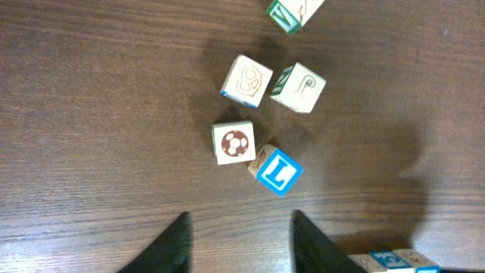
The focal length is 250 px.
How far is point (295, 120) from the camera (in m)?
0.233
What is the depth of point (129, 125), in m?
0.205
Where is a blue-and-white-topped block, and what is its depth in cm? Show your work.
Location: (275, 169)
Endpoints: (263, 184), (286, 155)
Apparent size = sqrt((286 - 263)^2 + (184 - 155)^2) = 37 px
True size ≈ 3.1 cm
Distance = focal length * true size / apparent size = 250 * 3.1 / 37 = 20.9 cm
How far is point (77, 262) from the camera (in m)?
0.208
